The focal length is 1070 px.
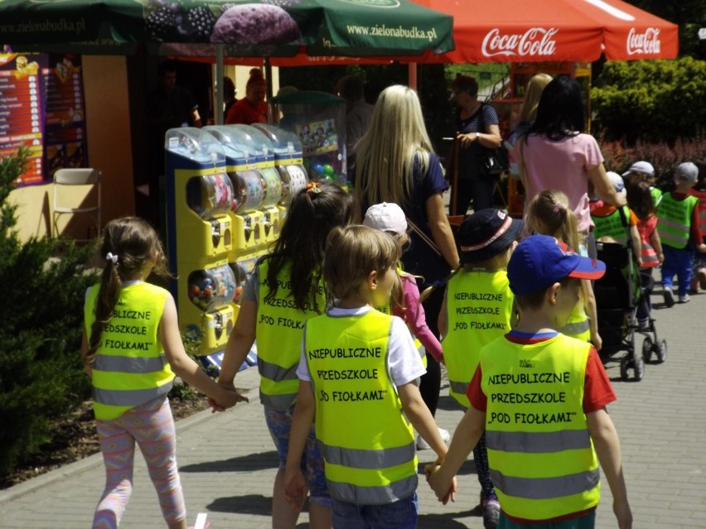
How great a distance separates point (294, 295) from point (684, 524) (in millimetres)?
2273

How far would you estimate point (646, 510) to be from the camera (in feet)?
17.5

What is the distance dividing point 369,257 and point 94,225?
10.5m

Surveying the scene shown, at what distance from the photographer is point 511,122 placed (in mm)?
14859

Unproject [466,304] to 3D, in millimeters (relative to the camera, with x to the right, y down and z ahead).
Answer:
(519, 181, 4867)

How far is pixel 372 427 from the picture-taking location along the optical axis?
3689 mm

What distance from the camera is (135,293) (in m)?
4.50

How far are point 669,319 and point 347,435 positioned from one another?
7.20 m

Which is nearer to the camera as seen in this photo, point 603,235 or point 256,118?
point 603,235

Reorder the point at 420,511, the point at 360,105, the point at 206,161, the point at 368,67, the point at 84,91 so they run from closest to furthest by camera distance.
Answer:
the point at 420,511, the point at 206,161, the point at 360,105, the point at 84,91, the point at 368,67

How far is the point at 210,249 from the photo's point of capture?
26.1 ft

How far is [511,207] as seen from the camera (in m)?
14.7

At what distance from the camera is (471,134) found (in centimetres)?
1008

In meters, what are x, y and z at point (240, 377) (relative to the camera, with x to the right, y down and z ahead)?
(-0.85, 0.86, 8.08)

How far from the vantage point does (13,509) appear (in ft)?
18.2

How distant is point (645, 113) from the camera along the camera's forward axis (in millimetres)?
19312

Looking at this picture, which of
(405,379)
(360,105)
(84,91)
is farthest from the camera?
(84,91)

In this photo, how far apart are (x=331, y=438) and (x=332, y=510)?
0.31m

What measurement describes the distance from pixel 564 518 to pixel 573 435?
0.27 meters

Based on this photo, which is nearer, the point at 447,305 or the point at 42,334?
the point at 447,305

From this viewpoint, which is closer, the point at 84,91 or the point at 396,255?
the point at 396,255

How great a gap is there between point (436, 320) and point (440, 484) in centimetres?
272

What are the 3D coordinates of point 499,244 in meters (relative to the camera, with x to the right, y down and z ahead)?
(0.66, -0.09, 4.84)
